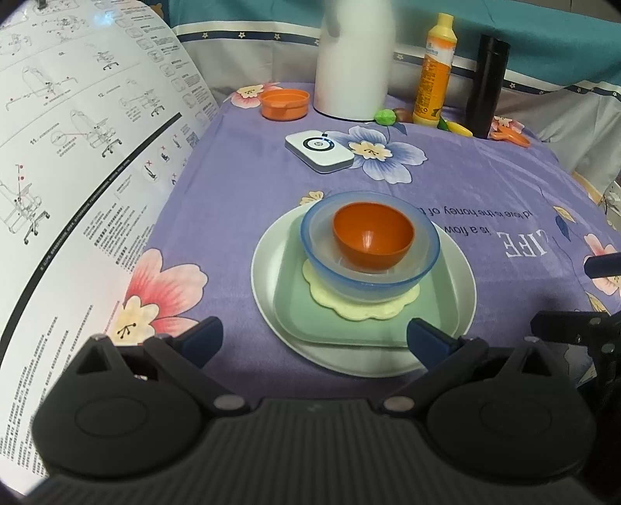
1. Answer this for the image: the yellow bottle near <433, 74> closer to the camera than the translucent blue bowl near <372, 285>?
No
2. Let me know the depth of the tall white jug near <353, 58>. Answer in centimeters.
Approx. 40.8 cm
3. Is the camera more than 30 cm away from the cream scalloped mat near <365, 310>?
No
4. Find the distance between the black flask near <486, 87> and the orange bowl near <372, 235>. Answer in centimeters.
Approx. 47.3 cm
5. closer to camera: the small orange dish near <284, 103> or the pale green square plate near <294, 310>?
The pale green square plate
